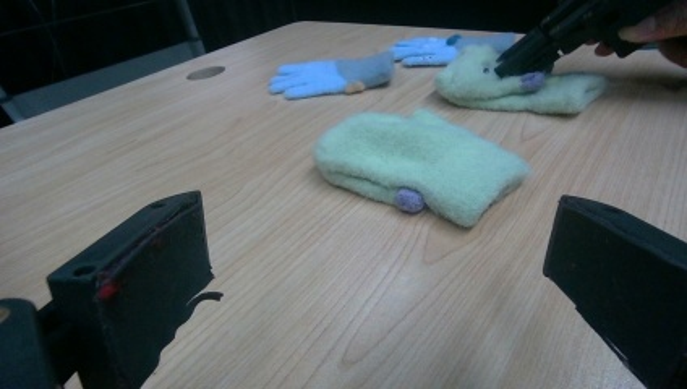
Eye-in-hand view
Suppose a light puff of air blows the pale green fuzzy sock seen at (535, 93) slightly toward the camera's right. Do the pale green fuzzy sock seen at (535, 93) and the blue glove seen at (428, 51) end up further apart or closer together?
further apart

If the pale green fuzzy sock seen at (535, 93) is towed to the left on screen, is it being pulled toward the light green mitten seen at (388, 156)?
yes

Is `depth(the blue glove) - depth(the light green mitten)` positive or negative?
positive

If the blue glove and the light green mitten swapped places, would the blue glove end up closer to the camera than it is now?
yes

